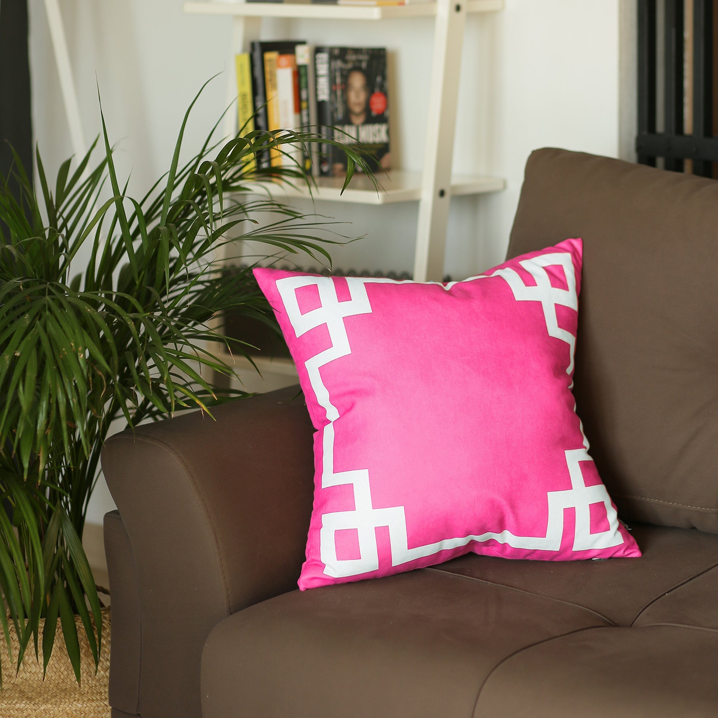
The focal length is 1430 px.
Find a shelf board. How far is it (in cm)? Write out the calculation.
Location: (385, 191)
Opposite edges: (252, 186), (504, 184)
Size in pixels = √((504 - 252)² + (186 - 184)²) = 252 px
Actual size ≈ 44.6 cm
Distance from the camera = focal length × actual size / size in pixels = 1430 × 44.6 / 252 = 253.1 cm
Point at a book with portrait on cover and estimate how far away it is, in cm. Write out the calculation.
Location: (351, 103)
Opposite edges: (343, 172), (349, 47)
Size in pixels = √((349 - 343)² + (172 - 47)²) = 125 px
Actual size ≈ 22.6 cm
Distance from the camera = focal length × actual size / size in pixels = 1430 × 22.6 / 125 = 258.5 cm
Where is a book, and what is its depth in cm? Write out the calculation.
Location: (308, 103)
Opposite edges: (303, 44), (312, 173)
Size in pixels = √((312 - 303)² + (173 - 44)²) = 129 px
Actual size ≈ 23.3 cm
Distance from the camera = focal length × actual size / size in pixels = 1430 × 23.3 / 129 = 258.3 cm
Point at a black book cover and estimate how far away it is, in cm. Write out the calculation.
Location: (261, 86)
Opposite edges: (260, 166), (271, 40)
Size in pixels = √((271 - 260)² + (166 - 40)²) = 126 px
Actual size ≈ 23.0 cm
Distance from the camera = focal length × actual size / size in pixels = 1430 × 23.0 / 126 = 261.0 cm
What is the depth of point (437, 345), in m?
1.91
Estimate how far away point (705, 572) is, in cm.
192.0
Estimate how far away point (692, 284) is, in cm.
202.1
